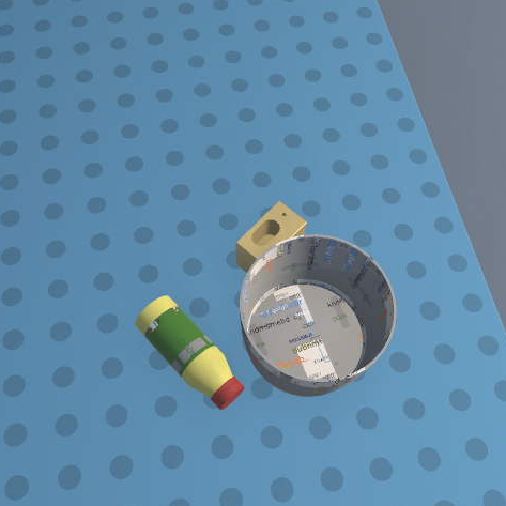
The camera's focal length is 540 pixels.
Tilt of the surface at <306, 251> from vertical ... 2 deg
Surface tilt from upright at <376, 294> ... 3 deg
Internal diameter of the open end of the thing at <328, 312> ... 12.6 cm
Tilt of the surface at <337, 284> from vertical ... 7 deg
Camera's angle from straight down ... 26 deg
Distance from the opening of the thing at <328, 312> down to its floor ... 9.3 cm
